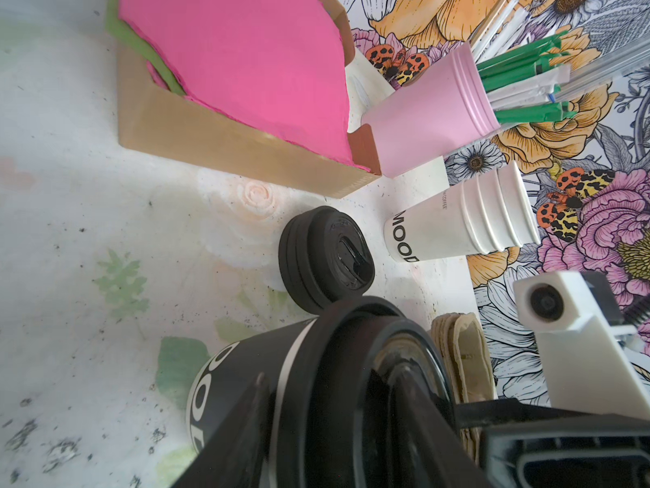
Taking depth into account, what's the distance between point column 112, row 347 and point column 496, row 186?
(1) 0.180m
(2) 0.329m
2
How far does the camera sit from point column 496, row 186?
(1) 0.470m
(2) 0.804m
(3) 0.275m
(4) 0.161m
3
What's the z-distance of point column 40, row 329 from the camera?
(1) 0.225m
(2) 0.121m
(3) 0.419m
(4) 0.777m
2
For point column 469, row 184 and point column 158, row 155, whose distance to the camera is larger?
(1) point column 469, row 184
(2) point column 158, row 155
1
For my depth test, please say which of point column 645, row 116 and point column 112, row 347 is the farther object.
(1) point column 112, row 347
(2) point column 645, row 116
2
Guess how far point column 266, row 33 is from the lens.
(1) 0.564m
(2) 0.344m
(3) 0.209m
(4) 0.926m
3
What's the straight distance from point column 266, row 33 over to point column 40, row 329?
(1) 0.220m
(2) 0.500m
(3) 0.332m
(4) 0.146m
1
